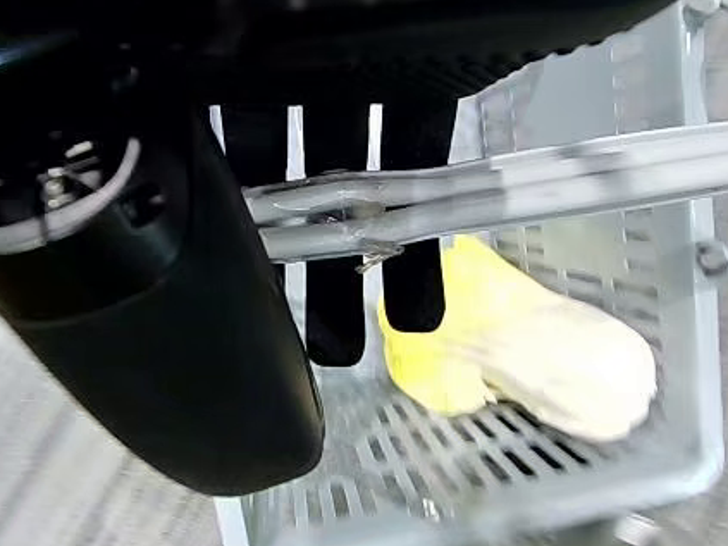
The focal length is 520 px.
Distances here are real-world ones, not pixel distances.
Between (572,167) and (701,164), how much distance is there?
0.029 meters

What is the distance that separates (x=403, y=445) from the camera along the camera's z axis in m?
0.361

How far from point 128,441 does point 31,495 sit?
2.631 ft

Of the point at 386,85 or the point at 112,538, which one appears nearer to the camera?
the point at 386,85

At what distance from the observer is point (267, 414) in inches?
2.85

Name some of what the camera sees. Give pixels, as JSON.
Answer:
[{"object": "pale yellow leafy vegetable", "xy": [527, 343]}]

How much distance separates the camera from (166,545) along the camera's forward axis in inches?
24.76

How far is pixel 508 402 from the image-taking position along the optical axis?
371 mm

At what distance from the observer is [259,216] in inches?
4.00

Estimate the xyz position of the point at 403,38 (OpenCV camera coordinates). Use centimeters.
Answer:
(0.4, -2.4, 5.3)

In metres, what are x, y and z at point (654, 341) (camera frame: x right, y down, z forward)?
(0.164, 0.039, 0.321)

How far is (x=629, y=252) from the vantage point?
0.332 metres

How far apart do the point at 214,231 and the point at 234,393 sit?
23 mm

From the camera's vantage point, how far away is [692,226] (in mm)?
293

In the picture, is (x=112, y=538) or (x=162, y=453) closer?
(x=162, y=453)

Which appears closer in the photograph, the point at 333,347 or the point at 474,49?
the point at 474,49

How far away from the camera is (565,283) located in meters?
0.382

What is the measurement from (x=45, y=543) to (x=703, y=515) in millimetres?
775
